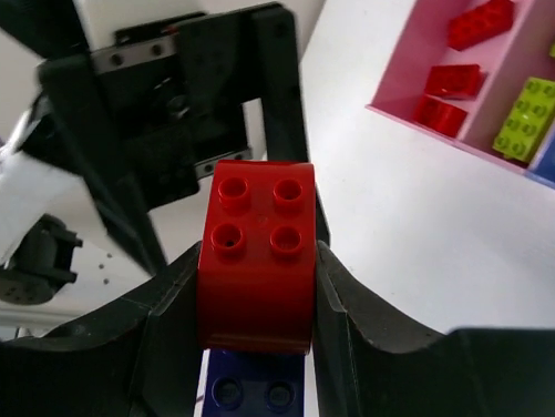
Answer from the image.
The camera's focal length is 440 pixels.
Query: Estimate, in the real 3D scene, the distance from the point at (355,170) to the red brick near (256,252). (Unit: meters) Roughly is fine. Reply in plain English.
Result: Straight line: 0.51 m.
Query: Is the blue plate near (249,397) more than 0.06 m from where the picture was taken? True or false?
Result: true
Query: Estimate depth: the red brick near (256,252). (Unit: meters) Roughly is fine. Reply in plain English.
Result: The camera is 0.12 m from the red brick near (256,252).
